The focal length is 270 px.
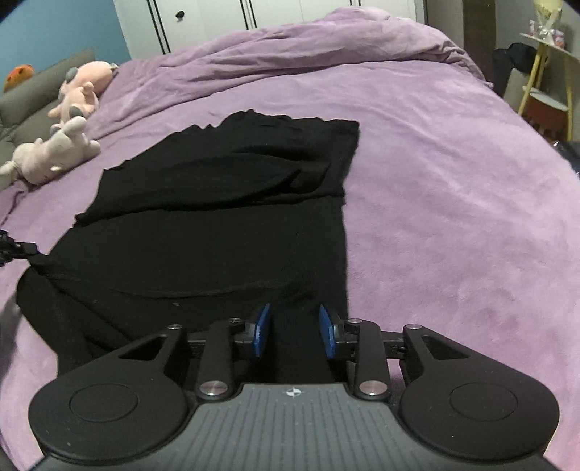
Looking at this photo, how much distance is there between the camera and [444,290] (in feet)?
0.525

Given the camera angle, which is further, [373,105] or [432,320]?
[373,105]

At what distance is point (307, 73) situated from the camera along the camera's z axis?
2.290ft

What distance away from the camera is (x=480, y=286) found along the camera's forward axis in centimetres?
15.3

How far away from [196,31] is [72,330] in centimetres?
240.0

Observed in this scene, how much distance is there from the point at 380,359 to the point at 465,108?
1.590ft

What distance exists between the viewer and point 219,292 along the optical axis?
6.78 inches

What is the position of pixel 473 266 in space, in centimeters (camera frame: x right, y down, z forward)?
(13.2, 1.5, 16.6)

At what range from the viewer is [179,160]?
0.372m

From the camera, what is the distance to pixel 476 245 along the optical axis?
0.581 ft

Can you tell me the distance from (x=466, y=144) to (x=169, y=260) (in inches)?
14.37

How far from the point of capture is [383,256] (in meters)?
0.192

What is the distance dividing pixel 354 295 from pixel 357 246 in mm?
46

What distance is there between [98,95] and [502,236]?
58.68 inches

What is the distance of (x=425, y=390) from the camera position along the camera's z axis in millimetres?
51

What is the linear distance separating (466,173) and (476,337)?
0.191 meters

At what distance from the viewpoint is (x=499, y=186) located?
0.221 metres

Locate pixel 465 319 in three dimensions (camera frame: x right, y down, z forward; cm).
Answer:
(10.9, 4.7, 14.2)

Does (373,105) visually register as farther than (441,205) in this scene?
Yes

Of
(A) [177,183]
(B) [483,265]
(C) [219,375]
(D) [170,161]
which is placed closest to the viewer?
(C) [219,375]

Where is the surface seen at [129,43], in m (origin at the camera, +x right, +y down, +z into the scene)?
(-1.502, -1.858, 1.604)

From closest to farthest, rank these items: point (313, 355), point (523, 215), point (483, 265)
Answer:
point (313, 355), point (483, 265), point (523, 215)

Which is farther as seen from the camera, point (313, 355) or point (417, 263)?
point (417, 263)
